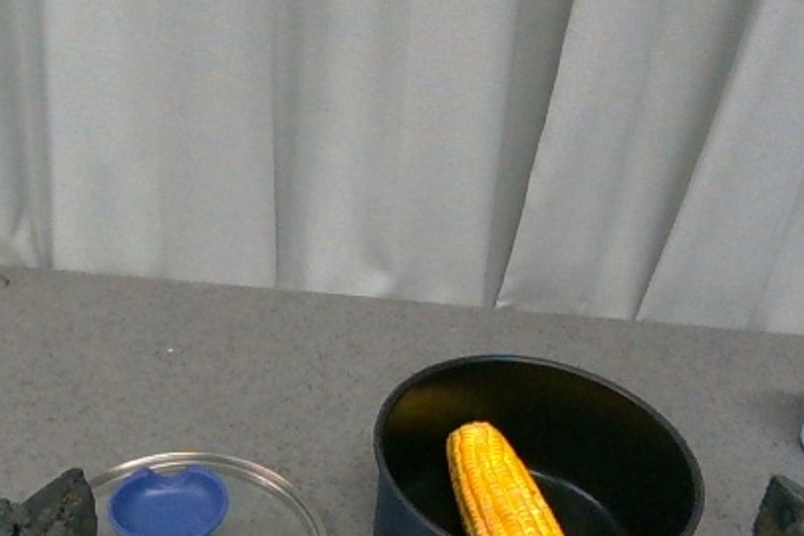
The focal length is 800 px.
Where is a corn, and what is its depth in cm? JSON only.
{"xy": [509, 519], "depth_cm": 40.1}
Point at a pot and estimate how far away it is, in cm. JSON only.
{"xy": [614, 469], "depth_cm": 48.2}
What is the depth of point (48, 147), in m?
0.671
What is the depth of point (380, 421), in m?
0.427
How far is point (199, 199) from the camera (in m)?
0.675
